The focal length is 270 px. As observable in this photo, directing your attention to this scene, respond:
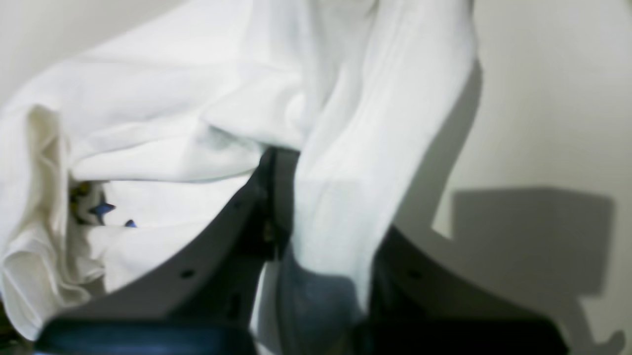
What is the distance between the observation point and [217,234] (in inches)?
2.81

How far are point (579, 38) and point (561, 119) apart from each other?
0.024 meters

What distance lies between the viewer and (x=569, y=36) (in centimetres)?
7.8

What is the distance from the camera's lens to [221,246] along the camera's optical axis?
0.218ft

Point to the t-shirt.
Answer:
(172, 113)

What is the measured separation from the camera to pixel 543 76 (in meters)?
0.082

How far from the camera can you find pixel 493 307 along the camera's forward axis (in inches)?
1.96

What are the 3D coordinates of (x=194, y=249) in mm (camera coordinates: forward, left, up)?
(66, 29, -17)

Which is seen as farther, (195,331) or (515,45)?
(515,45)

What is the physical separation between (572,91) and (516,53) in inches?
0.76

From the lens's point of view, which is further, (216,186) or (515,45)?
(216,186)

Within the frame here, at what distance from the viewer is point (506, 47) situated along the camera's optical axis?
3.33 inches

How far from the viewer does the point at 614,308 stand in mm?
83

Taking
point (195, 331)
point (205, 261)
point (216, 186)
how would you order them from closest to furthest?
point (195, 331), point (205, 261), point (216, 186)

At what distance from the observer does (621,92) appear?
0.074m

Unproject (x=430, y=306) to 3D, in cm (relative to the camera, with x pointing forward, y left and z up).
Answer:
(5.0, -2.1, -2.4)

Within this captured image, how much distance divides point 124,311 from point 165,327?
0.017m
